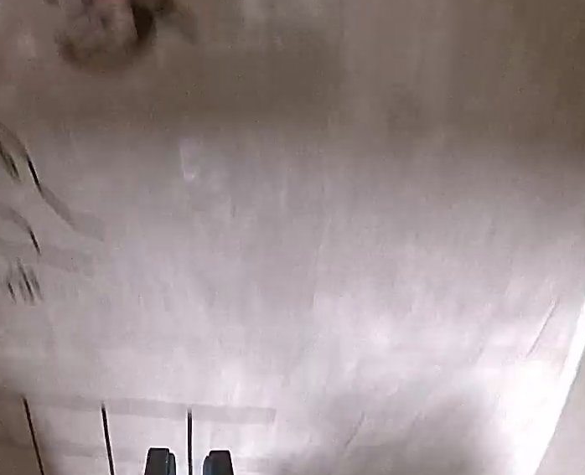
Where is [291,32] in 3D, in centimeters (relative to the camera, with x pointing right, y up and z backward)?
(0.2, 7.4, -17.5)

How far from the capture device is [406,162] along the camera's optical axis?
19.2cm

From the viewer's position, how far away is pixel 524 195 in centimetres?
19.8

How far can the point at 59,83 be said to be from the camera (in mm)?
174

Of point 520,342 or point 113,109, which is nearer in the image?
point 113,109

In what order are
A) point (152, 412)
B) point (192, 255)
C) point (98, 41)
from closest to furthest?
1. point (98, 41)
2. point (192, 255)
3. point (152, 412)

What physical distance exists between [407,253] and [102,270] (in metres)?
0.122

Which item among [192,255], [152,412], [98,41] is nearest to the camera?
[98,41]

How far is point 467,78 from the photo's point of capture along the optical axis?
18.3 cm

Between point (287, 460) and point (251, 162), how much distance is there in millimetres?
141

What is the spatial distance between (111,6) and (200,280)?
0.368 feet

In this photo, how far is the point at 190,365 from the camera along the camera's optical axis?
8.41 inches

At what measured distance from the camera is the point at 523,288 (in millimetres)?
211

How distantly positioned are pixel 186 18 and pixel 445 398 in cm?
19.3

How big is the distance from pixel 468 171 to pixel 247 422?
0.146 meters

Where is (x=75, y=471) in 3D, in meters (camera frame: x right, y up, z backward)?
(-0.111, -0.120, -0.231)

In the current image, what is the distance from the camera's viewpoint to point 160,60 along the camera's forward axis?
175 millimetres

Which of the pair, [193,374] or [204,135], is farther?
[193,374]

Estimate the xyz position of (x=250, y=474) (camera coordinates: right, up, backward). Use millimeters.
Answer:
(-18, -116, -235)

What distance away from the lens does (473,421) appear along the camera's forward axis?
23.1cm

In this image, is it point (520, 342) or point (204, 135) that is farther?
point (520, 342)

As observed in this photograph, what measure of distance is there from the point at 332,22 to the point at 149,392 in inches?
6.77

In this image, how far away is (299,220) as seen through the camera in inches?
7.75
